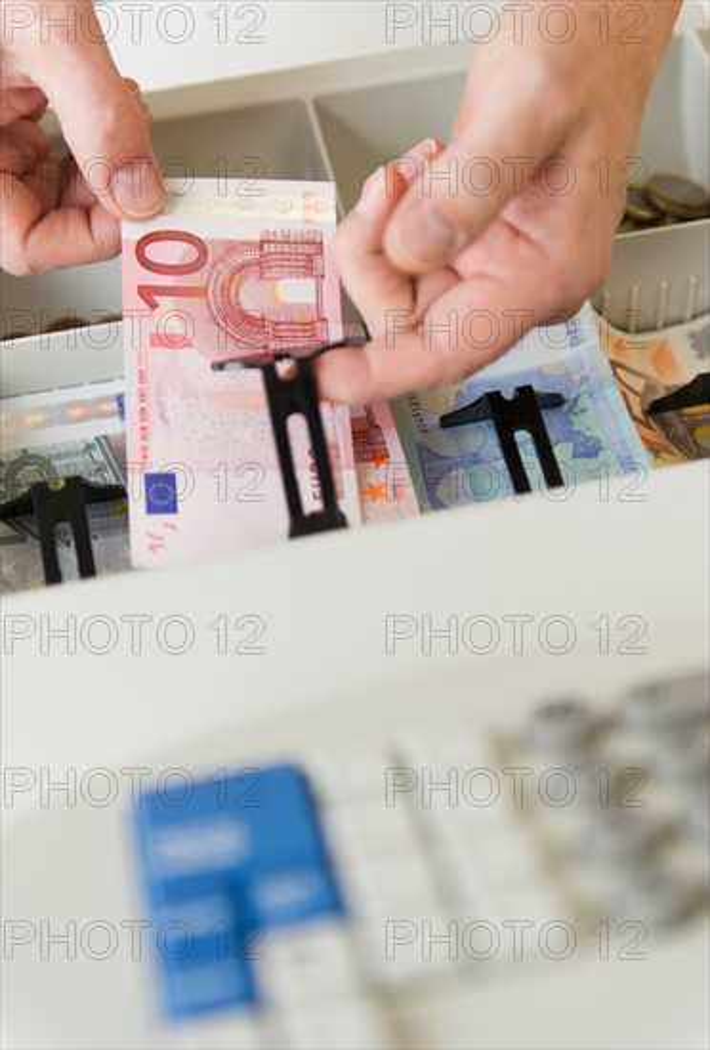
The camera depth at the white key on keyboard near (491, 861) is 41.5 centimeters.
Looking through the camera, the black money clip near (308, 407) is about 54.3 centimeters away.
Along the camera's viewing axis, the 10 euro banknote near (201, 325) is 59.2 centimeters out.
The distance between the lens and the surface at (149, 35) is 74.9 centimeters.
The camera is separated from the surface at (168, 485) by 55.6 centimeters.
Of the surface at (71, 6) and the surface at (48, 653), the one with the larger depth is the surface at (71, 6).
